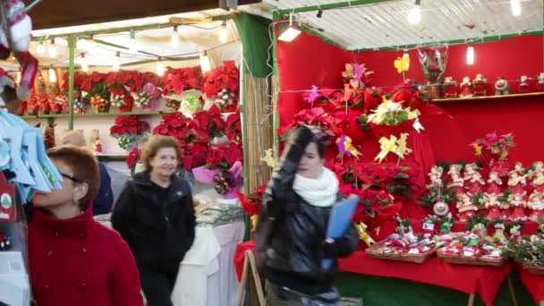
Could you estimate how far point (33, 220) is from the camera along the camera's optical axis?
171 centimetres

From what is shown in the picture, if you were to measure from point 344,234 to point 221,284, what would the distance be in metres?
2.29

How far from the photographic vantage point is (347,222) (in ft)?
8.48

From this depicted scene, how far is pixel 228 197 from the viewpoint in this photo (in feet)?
16.2

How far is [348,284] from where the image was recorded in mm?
4434

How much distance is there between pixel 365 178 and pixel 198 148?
1.54 meters

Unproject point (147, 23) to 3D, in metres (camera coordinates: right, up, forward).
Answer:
(-1.12, 1.16, 4.97)

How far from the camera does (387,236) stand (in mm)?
4547

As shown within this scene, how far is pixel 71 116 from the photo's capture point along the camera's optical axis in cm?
553

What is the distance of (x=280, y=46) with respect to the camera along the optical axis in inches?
192

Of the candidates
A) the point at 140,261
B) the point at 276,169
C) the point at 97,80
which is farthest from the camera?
the point at 97,80

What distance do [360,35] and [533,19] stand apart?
1583 mm

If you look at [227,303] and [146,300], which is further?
[227,303]

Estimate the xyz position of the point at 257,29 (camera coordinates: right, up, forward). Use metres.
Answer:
(-0.13, 1.08, 4.87)

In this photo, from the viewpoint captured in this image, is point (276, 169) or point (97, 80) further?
point (97, 80)

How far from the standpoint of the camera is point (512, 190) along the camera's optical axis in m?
4.48

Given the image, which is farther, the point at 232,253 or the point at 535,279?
the point at 232,253

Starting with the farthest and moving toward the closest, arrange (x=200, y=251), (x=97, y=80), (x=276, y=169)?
(x=97, y=80), (x=200, y=251), (x=276, y=169)

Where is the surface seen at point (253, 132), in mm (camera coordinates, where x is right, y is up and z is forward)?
(-159, 174, 4805)

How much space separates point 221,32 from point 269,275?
2747mm

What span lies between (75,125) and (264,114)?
2.64 metres

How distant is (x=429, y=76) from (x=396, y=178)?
3.40ft

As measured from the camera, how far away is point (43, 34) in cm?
540
